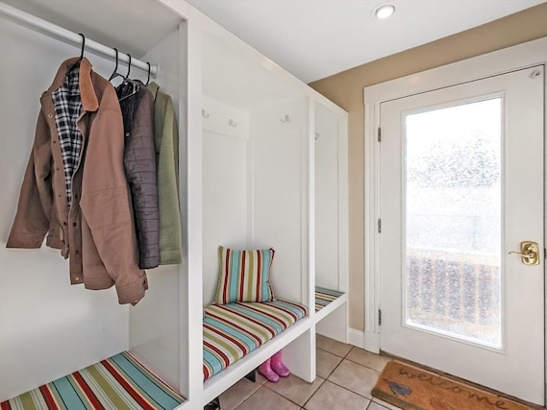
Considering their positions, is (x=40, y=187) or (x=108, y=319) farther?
(x=108, y=319)

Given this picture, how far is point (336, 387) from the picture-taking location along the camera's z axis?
175 cm

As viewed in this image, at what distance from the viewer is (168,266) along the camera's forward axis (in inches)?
46.4

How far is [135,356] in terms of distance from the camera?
4.59ft

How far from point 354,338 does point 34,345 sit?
2126 mm

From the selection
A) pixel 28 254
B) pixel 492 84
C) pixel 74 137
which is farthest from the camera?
pixel 492 84

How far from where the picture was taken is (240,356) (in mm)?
1318

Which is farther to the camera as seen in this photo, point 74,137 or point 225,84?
point 225,84

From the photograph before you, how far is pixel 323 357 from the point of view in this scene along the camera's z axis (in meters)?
2.11

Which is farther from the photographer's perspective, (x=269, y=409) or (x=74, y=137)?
(x=269, y=409)

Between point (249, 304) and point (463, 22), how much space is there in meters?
2.35

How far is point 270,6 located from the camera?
5.11 feet

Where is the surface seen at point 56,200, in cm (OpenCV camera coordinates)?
(-79, -2, 99)

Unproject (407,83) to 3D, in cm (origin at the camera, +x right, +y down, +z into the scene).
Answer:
(102, -93, 202)

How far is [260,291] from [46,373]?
1172 mm

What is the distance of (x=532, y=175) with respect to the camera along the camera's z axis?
1.58 metres

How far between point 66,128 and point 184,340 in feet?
3.05

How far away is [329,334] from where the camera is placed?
2428 mm

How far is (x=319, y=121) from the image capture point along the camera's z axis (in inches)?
94.5

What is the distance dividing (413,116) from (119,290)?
2.16 metres

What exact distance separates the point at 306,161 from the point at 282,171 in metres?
0.23

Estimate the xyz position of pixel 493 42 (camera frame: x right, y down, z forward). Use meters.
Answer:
(1.43, -1.05, 1.71)

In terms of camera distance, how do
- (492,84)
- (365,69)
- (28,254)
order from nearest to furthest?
(28,254) → (492,84) → (365,69)
